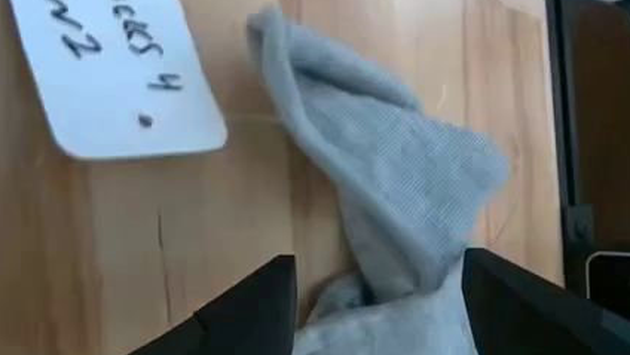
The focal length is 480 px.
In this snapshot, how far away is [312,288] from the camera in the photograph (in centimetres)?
13.5

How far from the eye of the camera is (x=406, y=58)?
0.16 meters

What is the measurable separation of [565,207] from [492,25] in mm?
89

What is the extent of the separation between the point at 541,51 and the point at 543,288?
16.5 cm

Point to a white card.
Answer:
[109, 45]

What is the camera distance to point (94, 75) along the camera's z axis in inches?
3.54

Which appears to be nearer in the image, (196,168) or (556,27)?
(196,168)

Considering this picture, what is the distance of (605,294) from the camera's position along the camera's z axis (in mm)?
193

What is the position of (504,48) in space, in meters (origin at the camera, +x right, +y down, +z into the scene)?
(0.078, -0.053, 0.196)

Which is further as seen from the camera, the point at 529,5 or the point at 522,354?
the point at 529,5

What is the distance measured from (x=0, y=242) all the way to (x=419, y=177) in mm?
88

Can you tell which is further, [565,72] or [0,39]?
[565,72]

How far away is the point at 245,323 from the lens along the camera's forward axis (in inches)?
2.87

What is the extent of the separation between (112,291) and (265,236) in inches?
1.55

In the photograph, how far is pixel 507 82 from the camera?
0.20m

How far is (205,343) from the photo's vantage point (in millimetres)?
64

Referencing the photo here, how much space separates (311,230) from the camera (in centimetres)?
13.6

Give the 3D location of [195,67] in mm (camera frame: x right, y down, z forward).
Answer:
(-25, -23, 104)
